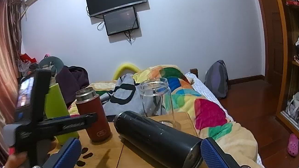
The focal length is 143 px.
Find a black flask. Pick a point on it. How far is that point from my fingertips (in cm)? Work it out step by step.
Where the fingertips would meet: pixel (141, 138), depth: about 12.9 cm
Black flask: pixel (156, 141), depth: about 21.0 cm
Forward = object depth - fingertip depth = 21.0 - 12.9 = 8.1 cm
Right of the fingertips: about 2.5 cm
Down from the fingertips: about 2.9 cm
Total distance = sqrt(forward^2 + right^2 + down^2) = sqrt(8.1^2 + 2.5^2 + 2.9^2) = 9.0 cm
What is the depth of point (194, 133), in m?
0.293
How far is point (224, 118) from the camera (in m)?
0.493
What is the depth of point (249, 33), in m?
1.479
